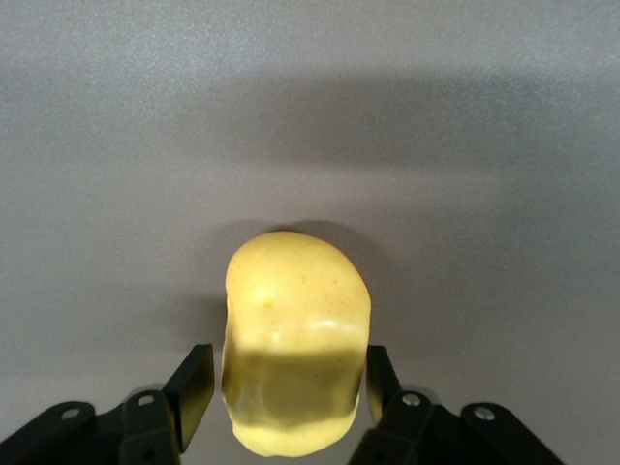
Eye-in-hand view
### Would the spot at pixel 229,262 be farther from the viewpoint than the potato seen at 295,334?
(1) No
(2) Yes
2

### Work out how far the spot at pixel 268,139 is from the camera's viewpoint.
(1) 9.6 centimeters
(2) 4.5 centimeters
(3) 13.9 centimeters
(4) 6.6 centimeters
3

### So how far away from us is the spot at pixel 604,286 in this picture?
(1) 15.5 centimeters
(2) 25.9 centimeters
1

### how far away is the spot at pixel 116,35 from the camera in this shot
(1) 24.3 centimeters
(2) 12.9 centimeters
2

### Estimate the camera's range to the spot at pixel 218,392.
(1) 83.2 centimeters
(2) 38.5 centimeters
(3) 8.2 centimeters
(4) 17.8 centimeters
4

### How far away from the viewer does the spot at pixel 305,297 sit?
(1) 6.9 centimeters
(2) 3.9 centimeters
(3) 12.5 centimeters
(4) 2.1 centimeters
3

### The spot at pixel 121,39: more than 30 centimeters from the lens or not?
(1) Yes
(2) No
2

